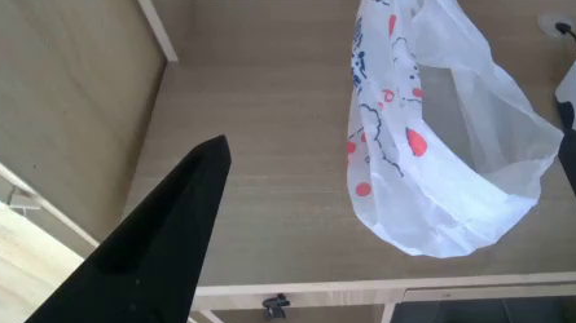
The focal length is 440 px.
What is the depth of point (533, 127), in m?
0.492
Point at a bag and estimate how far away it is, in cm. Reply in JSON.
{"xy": [444, 185], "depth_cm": 38.8}
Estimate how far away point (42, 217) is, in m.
0.408
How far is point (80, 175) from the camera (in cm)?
44.8
